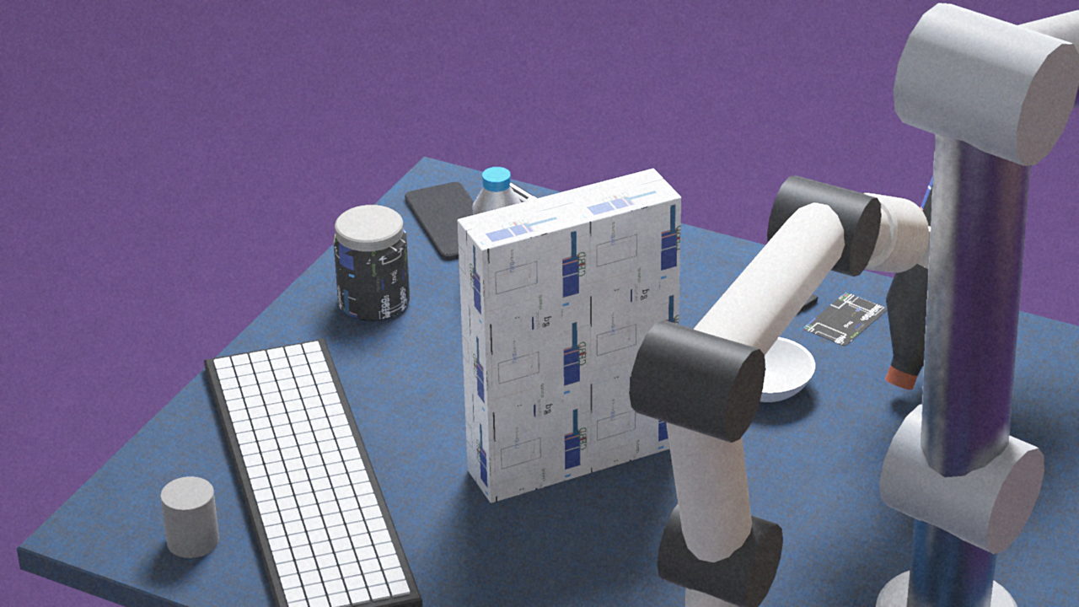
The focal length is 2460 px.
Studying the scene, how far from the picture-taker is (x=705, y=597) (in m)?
2.097

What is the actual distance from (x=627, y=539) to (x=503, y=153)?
2.245m

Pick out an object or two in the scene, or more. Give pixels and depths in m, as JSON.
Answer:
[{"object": "card", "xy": [845, 319], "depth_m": 2.652}, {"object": "cylinder", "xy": [190, 517], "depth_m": 2.318}]

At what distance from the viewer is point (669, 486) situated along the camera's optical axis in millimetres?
2425

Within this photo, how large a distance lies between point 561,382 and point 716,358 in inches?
18.76

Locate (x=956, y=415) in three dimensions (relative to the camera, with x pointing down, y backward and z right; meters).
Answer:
(0.093, -2.043, 0.346)

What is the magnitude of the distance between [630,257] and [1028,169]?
0.504m

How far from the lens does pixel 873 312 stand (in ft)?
8.733

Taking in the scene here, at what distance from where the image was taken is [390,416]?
252.5cm

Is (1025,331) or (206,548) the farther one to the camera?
(1025,331)

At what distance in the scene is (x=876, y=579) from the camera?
7.567ft

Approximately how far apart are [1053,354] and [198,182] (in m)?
2.227

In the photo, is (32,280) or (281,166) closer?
(32,280)

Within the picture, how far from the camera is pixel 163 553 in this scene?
2.353 m

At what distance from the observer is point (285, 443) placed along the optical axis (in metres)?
2.462

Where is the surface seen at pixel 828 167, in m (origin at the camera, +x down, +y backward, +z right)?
(-0.248, -4.483, 0.526)

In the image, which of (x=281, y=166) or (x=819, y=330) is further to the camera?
(x=281, y=166)

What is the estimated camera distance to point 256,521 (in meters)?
2.369
